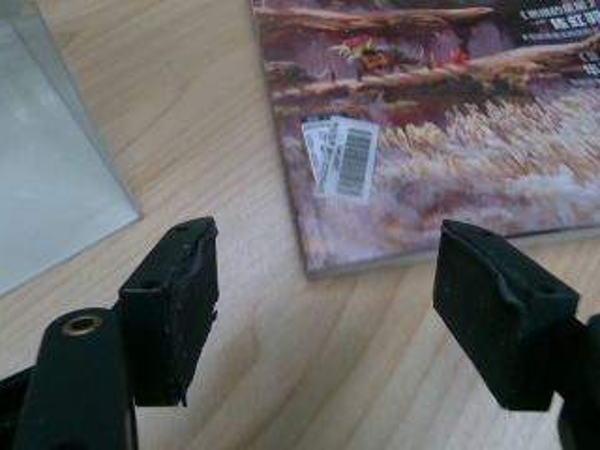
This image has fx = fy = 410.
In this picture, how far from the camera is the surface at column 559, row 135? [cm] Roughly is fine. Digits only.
17
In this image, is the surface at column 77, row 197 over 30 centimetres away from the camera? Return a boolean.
False
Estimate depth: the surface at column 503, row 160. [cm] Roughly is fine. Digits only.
16
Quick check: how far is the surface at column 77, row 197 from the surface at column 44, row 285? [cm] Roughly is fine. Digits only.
3
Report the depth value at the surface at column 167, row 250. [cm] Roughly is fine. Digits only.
8
